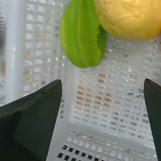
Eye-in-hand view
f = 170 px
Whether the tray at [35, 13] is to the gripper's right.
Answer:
No
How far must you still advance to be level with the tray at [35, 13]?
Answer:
Approximately 8.8 centimetres
